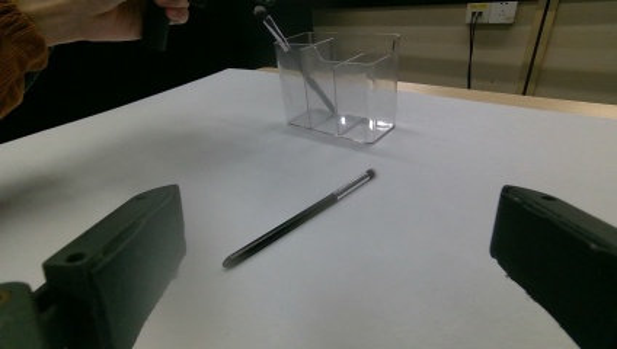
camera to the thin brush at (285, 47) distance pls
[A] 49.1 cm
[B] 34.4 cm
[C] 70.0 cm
B
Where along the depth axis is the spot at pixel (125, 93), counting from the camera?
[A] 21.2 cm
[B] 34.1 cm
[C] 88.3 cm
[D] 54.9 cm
C
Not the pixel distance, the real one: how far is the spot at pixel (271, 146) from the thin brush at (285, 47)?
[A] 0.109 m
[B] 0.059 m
A
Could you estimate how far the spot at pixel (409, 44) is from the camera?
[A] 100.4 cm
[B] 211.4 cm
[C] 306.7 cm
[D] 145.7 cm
D
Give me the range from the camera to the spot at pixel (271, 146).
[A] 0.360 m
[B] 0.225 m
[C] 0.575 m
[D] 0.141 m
A
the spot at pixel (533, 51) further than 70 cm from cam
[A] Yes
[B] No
A
